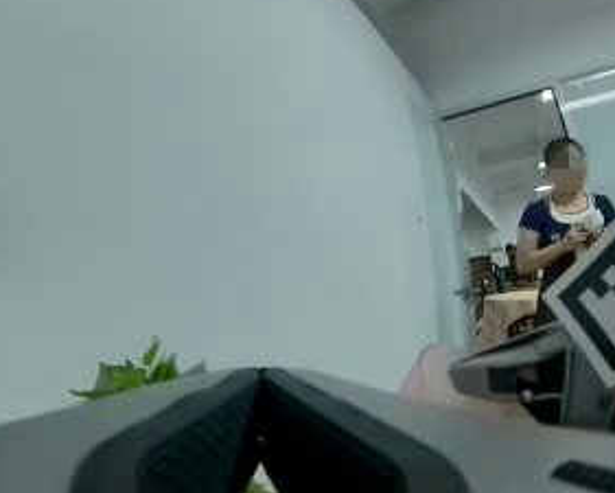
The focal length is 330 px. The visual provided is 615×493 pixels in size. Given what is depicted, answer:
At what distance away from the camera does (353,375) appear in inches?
37.37

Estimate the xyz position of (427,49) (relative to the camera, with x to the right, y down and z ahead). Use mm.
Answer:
(1016, -1555, 2352)

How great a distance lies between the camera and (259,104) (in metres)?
0.724

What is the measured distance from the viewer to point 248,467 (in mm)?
104

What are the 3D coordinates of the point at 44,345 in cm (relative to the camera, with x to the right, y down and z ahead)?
(-31.8, 13.2, 32.8)

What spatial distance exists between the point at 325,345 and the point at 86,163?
680 mm

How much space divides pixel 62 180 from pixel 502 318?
3679 mm

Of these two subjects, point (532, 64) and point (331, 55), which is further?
point (532, 64)

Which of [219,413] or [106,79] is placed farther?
[106,79]

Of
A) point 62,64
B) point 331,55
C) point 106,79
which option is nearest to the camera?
point 62,64

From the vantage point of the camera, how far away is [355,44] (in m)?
1.354

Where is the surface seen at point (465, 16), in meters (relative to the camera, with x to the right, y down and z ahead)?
(1.309, -1.764, 2.164)

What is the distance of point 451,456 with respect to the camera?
0.064m

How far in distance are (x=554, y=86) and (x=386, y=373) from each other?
2313 millimetres

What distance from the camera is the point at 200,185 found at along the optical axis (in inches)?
22.00

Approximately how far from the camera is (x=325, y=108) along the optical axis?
99.4cm

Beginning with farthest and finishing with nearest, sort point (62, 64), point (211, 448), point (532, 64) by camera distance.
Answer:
point (532, 64), point (62, 64), point (211, 448)

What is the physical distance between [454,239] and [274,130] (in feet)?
5.434

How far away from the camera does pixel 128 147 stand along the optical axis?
44.4cm

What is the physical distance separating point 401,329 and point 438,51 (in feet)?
7.268

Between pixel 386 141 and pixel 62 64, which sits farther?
pixel 386 141

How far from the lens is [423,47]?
7.745ft

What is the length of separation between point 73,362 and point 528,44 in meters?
3.027
